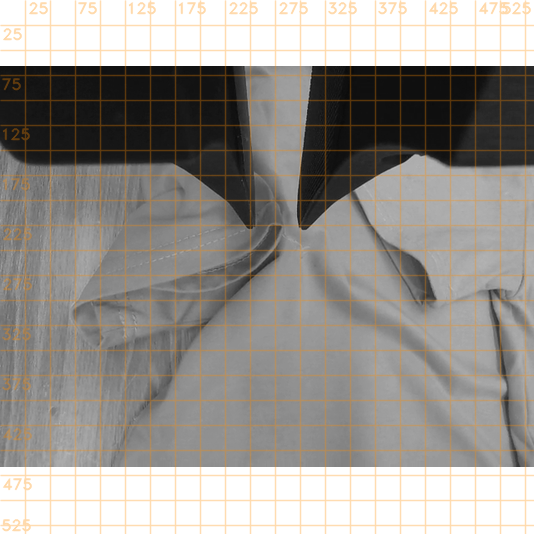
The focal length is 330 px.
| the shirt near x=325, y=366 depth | 20 cm. |
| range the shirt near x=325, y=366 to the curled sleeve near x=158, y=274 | 11 cm. |
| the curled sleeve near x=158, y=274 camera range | 16 cm. |
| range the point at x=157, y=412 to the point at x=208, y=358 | 4 cm. |
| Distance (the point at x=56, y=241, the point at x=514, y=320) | 31 cm. |
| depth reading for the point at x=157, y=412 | 17 cm. |
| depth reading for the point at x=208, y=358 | 17 cm. |
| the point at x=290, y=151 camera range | 22 cm. |
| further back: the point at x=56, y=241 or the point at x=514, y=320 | The point at x=514, y=320. |
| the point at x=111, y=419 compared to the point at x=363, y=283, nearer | The point at x=111, y=419. |
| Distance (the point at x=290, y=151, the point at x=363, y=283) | 10 cm. |
